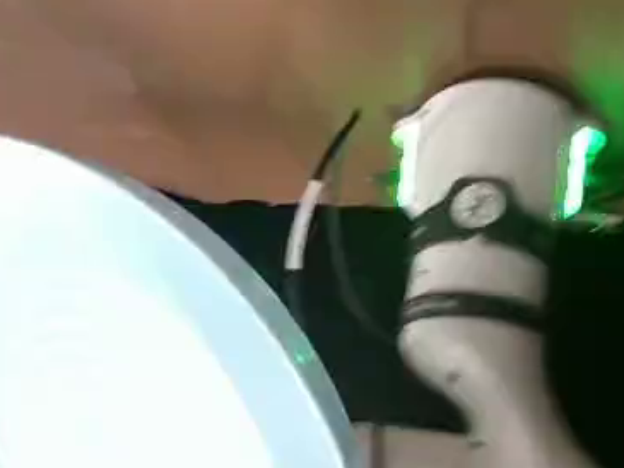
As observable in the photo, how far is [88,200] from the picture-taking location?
0.145 m

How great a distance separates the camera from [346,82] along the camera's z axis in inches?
23.56

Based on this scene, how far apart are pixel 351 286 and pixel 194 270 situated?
0.651 m

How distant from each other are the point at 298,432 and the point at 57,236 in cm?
7.1

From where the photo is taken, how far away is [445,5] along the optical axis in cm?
48.8

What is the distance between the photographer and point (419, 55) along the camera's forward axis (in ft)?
1.777

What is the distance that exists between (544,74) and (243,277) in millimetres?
455

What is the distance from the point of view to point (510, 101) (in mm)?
531

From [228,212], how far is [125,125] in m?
0.174

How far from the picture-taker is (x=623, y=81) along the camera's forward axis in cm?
50.6

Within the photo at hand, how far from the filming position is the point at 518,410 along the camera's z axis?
17.32 inches

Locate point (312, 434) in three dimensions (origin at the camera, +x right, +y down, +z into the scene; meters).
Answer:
(0.000, 0.045, 0.147)

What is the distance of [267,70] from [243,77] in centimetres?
2.8

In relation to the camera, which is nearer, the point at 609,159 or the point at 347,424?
the point at 347,424

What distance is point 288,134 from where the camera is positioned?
698 millimetres

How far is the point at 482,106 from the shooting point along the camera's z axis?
0.537 metres

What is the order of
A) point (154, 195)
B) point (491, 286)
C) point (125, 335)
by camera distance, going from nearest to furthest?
point (154, 195) → point (125, 335) → point (491, 286)

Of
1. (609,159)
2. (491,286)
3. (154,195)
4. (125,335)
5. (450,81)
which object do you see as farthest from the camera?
(609,159)

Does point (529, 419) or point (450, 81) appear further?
point (450, 81)

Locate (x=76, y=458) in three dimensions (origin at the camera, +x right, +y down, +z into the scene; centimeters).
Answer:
(-6.7, 6.4, 19.3)

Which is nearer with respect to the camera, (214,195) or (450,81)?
(450,81)

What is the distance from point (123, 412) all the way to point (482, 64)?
43.7 cm

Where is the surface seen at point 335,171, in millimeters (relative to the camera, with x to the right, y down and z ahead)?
(29, -68, 746)
